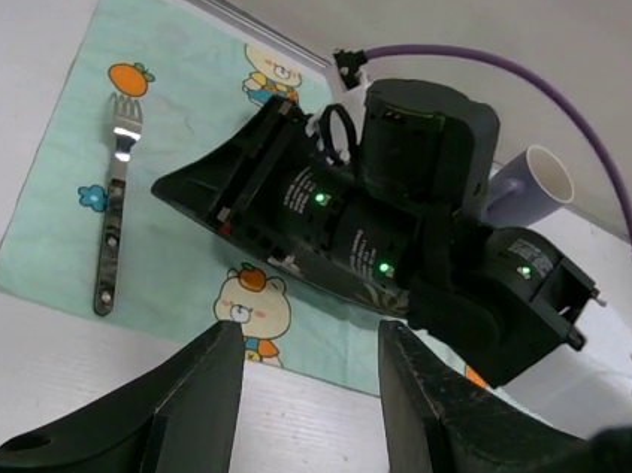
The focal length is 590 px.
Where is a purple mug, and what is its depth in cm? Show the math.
Position in the image: (529, 187)
Opposite edges: (504, 166), (541, 219)
Size in pixels = √((541 - 504)² + (219 - 166)²) = 65 px
True size ≈ 7.6 cm
Depth = focal length · true size / size in pixels = 590 · 7.6 / 65 = 69.0 cm
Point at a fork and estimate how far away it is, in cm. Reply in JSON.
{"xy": [127, 115], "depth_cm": 49.7}
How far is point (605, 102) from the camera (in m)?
0.768
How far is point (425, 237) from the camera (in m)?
0.314
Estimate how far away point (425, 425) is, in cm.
8.1
